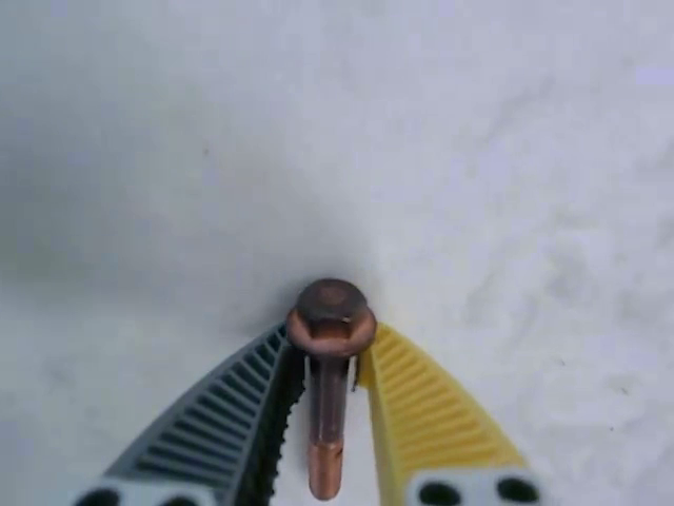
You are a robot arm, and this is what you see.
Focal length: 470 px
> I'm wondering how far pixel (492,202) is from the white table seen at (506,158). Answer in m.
0.010 meters
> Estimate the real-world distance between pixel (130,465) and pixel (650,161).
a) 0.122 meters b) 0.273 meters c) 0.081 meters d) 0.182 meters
a)
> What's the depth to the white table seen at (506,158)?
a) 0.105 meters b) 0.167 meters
a)
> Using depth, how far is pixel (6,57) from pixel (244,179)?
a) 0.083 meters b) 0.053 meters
b)
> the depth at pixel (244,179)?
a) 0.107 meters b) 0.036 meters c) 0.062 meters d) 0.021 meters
a)
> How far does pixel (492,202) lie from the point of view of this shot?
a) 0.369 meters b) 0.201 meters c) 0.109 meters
c)
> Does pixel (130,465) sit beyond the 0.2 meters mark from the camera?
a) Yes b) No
b)
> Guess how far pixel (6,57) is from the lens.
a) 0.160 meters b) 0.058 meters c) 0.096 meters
c)
